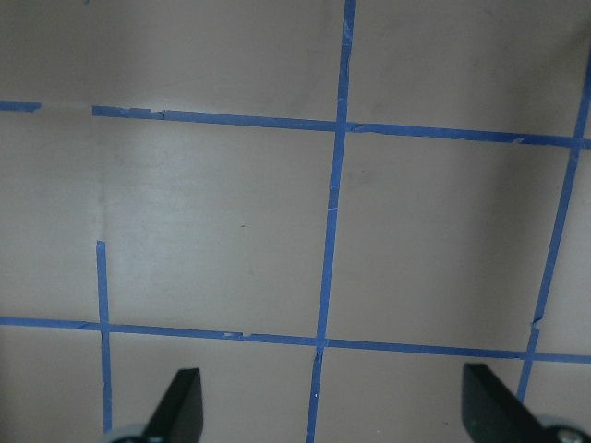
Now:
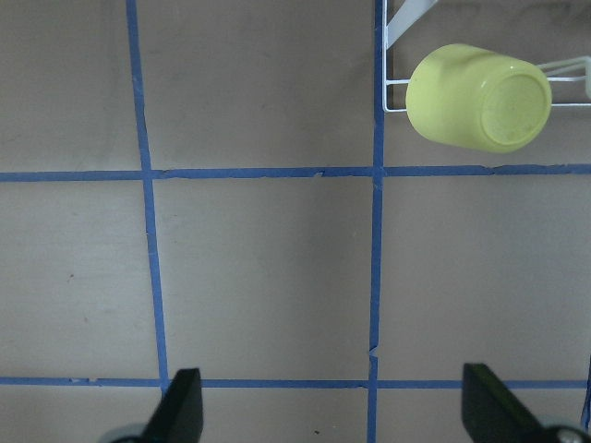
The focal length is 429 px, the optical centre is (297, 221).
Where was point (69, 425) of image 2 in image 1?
[214, 380]
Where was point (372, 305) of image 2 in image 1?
[545, 278]
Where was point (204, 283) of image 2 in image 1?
[380, 244]
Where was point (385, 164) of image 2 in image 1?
[585, 136]
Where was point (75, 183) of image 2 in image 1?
[263, 129]
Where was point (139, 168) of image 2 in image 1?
[334, 119]
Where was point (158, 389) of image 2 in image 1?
[313, 348]
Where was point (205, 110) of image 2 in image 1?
[413, 64]
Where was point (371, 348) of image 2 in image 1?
[535, 320]
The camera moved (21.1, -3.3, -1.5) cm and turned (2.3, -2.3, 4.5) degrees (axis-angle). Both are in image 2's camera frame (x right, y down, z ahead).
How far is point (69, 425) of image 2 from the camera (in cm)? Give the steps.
In image 1: (214, 380)
Lens distortion: small
Corrected for the turn = (214, 380) rotated by (-2.3, 2.3, -4.5) degrees = (244, 404)
Shift in x = 244 - 69 = 175 px
Pixels from centre = 244 - 297 = -53 px
Depth = (focal length × move right - pixels from centre × move ahead) / shift = (429 × 21.1 - (-53) × (-1.5)) / 175 = (9051.9 - 79.5) / 175 = 8972.4 / 175 = 51.3 cm
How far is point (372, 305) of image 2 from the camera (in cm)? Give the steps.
In image 1: (545, 278)
Lens distortion: small
Corrected for the turn = (545, 278) rotated by (-2.3, 2.3, -4.5) degrees = (574, 276)
Shift in x = 574 - 372 = 202 px
Pixels from centre = 574 - 297 = 277 px
Depth = (focal length × move right - pixels from centre × move ahead) / shift = (429 × 21.1 - 277 × (-1.5)) / 202 = (9051.9 - (-415.5)) / 202 = 9467.4 / 202 = 46.9 cm
